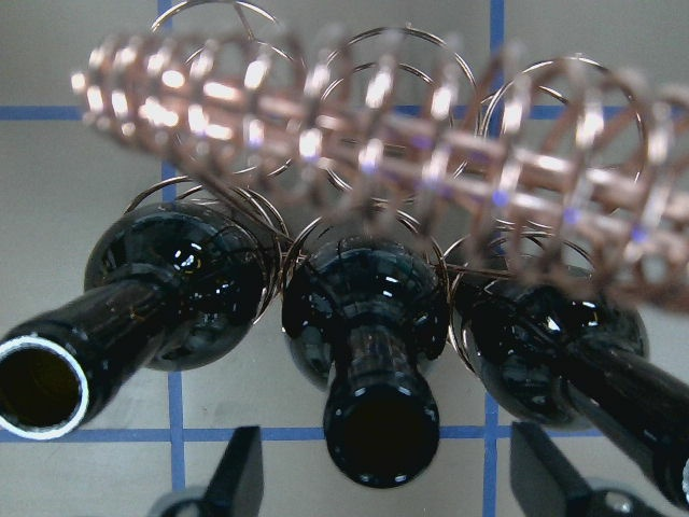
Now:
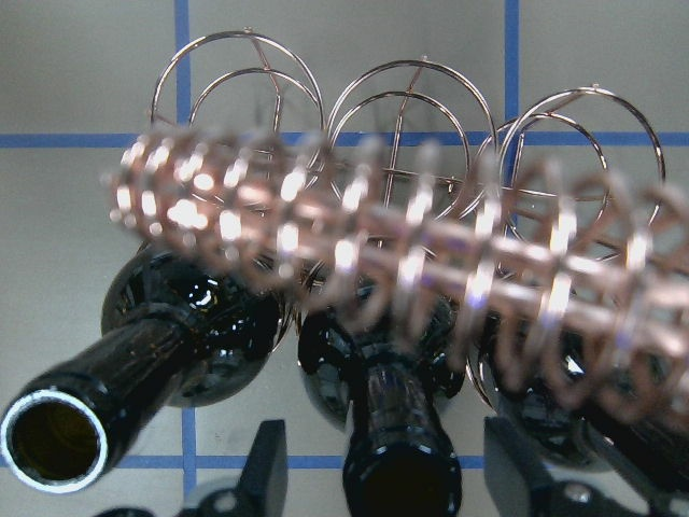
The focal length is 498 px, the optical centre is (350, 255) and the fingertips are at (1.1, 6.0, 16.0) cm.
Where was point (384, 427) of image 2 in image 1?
[364, 372]
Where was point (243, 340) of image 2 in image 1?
[228, 304]
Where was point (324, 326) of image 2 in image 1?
[307, 291]
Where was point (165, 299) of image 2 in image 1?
[148, 260]
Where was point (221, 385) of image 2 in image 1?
[204, 348]
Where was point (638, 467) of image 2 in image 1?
[619, 423]
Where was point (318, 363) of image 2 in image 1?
[302, 327]
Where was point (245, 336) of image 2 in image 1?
[230, 300]
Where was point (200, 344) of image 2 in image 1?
[184, 305]
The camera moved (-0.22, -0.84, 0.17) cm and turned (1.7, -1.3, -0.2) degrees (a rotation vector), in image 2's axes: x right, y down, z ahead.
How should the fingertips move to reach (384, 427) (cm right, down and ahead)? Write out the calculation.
In image 1: (364, 372)
Lens distortion: small
Corrected for the turn = (364, 372) rotated by (-1.7, 1.3, 0.2) degrees = (375, 388)
Disparity in y = 388 − 427 = -39 px
Pixels from centre = 388 − 255 = 133 px
Depth = (focal length × move down − pixels from centre × move ahead) ÷ disparity = (498 × (-0.84) − 133 × 0.17) ÷ (-39) = (-418.32 − 22.61) ÷ (-39) = -440.93 ÷ (-39) = 11.3 cm
Right of the camera = (x − centre x) × depth ÷ focal length = (384 − 350) × 11.3 ÷ 498 = 0.8 cm
Down from the camera = (y − centre y) × depth ÷ focal length = (427 − 255) × 11.3 ÷ 498 = 3.9 cm
From the fingertips = (right, down, depth) − fingertips = (0.8, 3.9, 11.3) − (1.1, 6.0, 16.0) = (-0.3, -2.1, -4.7) cm
Between the fingers? no
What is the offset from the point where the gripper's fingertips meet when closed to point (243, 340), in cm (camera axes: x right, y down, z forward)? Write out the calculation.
In image 1: (228, 304)
Lens distortion: small
Corrected for the turn = (228, 304) rotated by (-1.7, 1.3, 0.2) degrees = (239, 318)
Disparity in y = 318 − 340 = -22 px
Pixels from centre = 318 − 255 = 63 px
Depth = (focal length × move down − pixels from centre × move ahead) ÷ disparity = (498 × (-0.84) − 63 × 0.17) ÷ (-22) = (-418.32 − 10.71) ÷ (-22) = -429.03 ÷ (-22) = 19.5 cm
Right of the camera = (x − centre x) × depth ÷ focal length = (243 − 350) × 19.5 ÷ 498 = -4.2 cm
Down from the camera = (y − centre y) × depth ÷ focal length = (340 − 255) × 19.5 ÷ 498 = 3.3 cm
From the fingertips = (right, down, depth) − fingertips = (-4.2, 3.3, 19.5) − (1.1, 6.0, 16.0) = (-5.3, -2.7, 3.5) cm
Between the fingers? no
